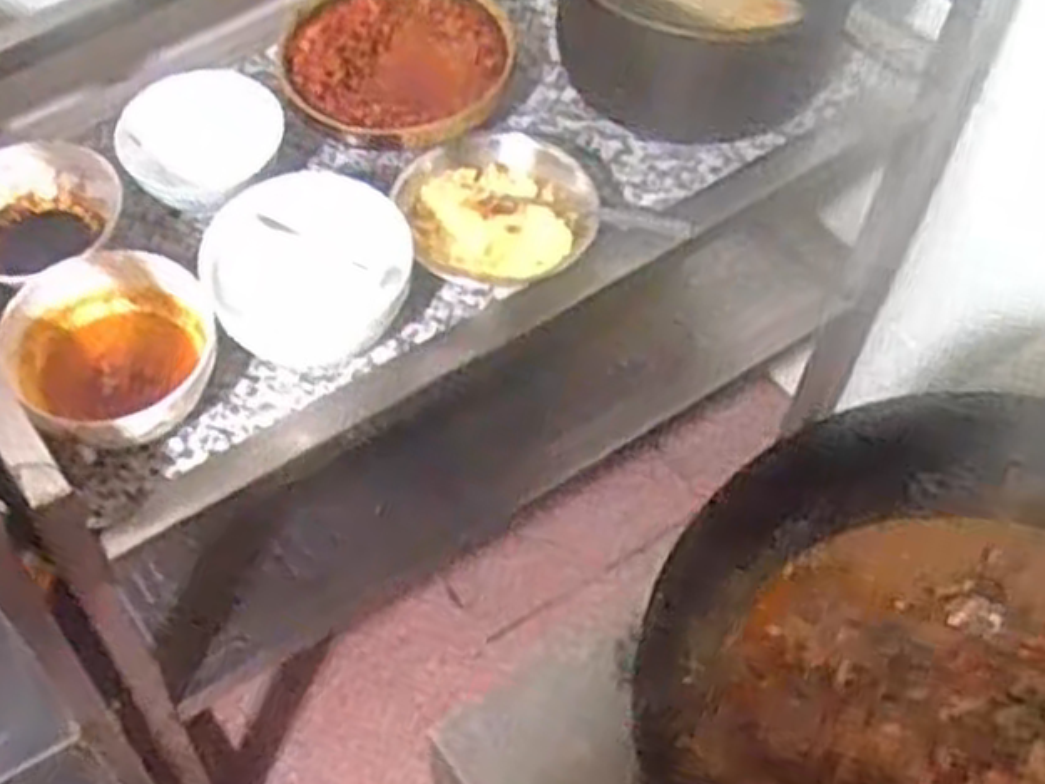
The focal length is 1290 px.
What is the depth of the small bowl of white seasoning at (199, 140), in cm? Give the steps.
Opposite edges: (113, 138), (283, 138)
Actual span ≈ 13.0 cm
Apparent span = 283 - 113 = 170 px
Depth = focal length * actual span / apparent span = 1290 * 13.0 / 170 = 98.6 cm
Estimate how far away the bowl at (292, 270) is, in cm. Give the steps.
Opposite edges: (195, 269), (412, 269)
Actual span ≈ 15.2 cm
Apparent span = 412 - 195 = 217 px
Depth = focal length * actual span / apparent span = 1290 * 15.2 / 217 = 90.4 cm
